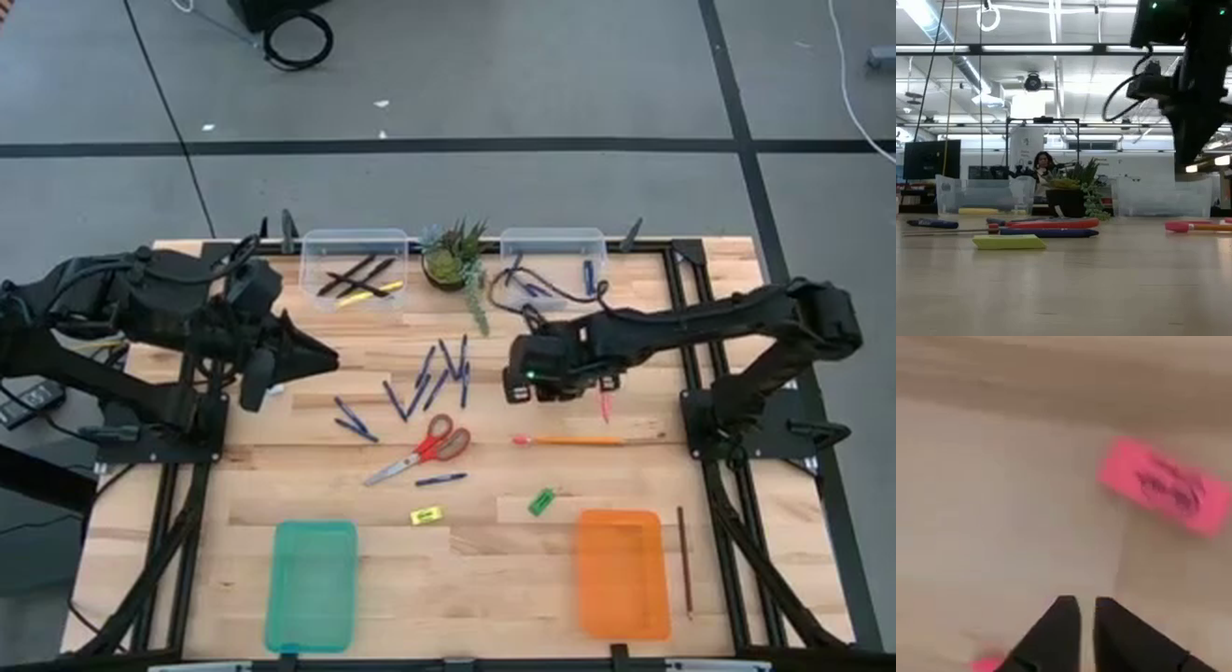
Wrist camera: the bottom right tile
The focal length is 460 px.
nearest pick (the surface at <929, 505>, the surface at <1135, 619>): the surface at <1135, 619>
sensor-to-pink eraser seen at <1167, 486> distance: 7.2 in
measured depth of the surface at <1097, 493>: 7.3 in
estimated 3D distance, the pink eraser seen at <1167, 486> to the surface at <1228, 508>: 1.0 in
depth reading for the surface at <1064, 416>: 7.3 in
